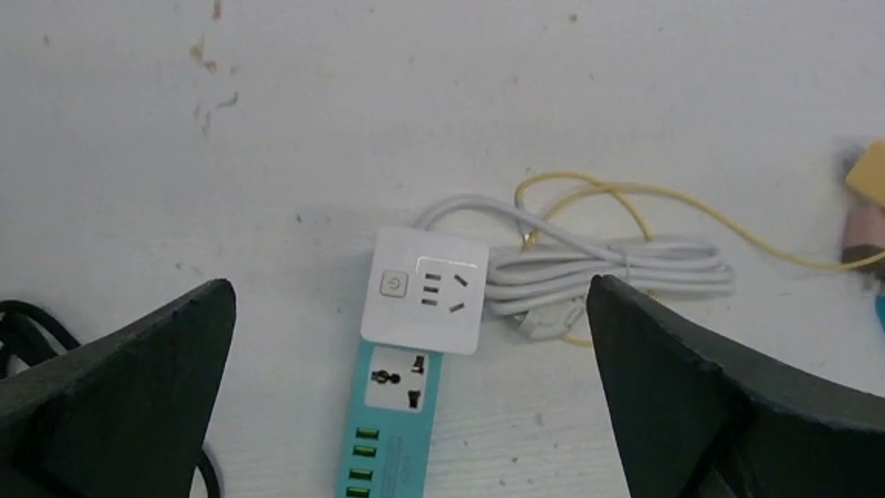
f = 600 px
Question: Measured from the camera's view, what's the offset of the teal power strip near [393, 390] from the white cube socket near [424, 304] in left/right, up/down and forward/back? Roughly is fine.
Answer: left: 19 mm, down: 59 mm and forward: 46 mm

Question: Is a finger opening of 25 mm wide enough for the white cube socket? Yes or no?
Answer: no

